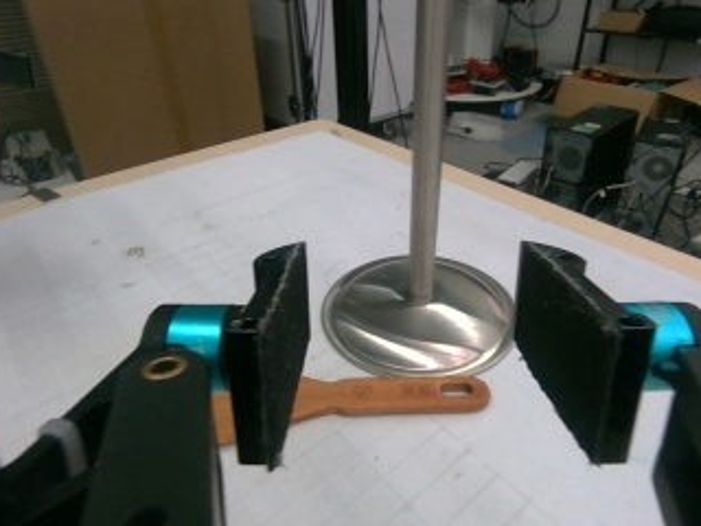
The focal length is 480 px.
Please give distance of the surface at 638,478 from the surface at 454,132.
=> 8.6ft.
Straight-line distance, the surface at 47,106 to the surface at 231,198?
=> 7.5ft.
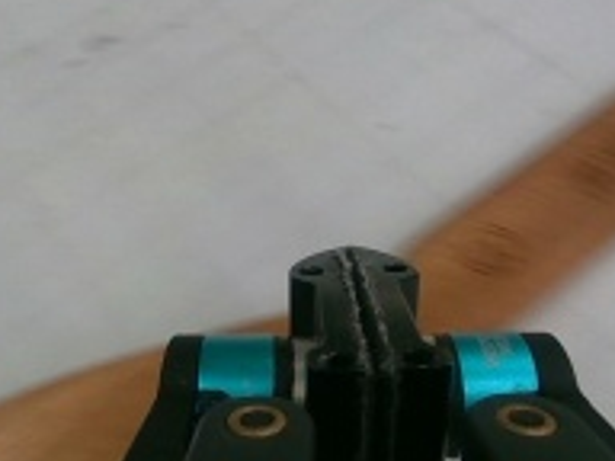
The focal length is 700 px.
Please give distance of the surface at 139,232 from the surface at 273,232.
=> 0.1ft.
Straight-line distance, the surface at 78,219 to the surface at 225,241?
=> 0.1ft.
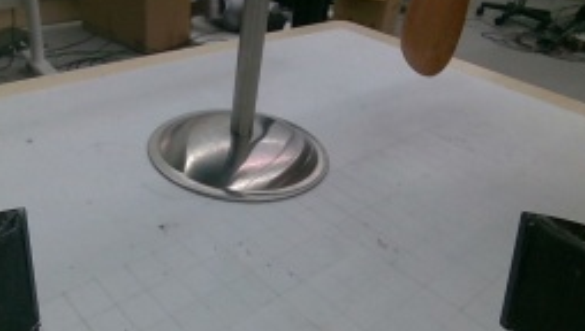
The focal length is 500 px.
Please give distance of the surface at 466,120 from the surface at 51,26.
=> 8.1ft.
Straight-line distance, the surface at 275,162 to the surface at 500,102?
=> 1.1ft.
